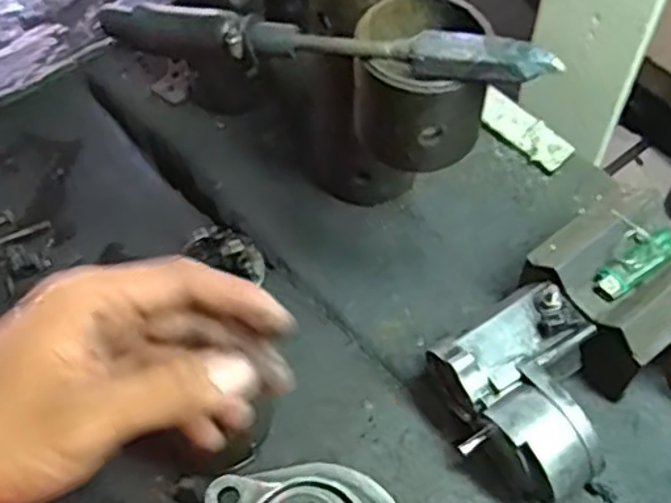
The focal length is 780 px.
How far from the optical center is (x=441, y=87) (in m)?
0.475

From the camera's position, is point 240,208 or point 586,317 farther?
point 240,208

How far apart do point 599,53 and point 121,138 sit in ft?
1.613

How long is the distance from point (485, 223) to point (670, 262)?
0.179 meters

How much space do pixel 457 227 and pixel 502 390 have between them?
204mm

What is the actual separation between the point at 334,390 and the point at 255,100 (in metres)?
0.299

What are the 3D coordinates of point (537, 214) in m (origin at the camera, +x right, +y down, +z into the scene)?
(0.186, -0.034, 0.703)

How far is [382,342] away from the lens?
2.093 ft

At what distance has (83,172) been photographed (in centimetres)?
75.1

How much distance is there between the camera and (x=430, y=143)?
0.514 metres

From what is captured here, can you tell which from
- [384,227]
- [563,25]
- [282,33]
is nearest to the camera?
[282,33]

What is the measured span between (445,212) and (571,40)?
0.906 ft

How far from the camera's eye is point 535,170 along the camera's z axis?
2.359 ft

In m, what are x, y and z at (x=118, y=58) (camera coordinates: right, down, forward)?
(-0.212, -0.190, 0.814)

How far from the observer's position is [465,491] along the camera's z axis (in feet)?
1.850

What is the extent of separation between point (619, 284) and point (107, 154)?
18.97 inches

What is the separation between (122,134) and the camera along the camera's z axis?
0.777 meters

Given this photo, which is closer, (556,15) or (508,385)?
(508,385)

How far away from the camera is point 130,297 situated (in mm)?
321

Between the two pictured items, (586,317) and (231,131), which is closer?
(586,317)

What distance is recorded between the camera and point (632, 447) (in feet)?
1.891

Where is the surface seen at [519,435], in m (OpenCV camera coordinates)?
(0.123, 0.122, 0.500)

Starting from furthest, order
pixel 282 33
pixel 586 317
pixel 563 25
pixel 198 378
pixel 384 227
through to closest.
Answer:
pixel 563 25, pixel 384 227, pixel 586 317, pixel 282 33, pixel 198 378
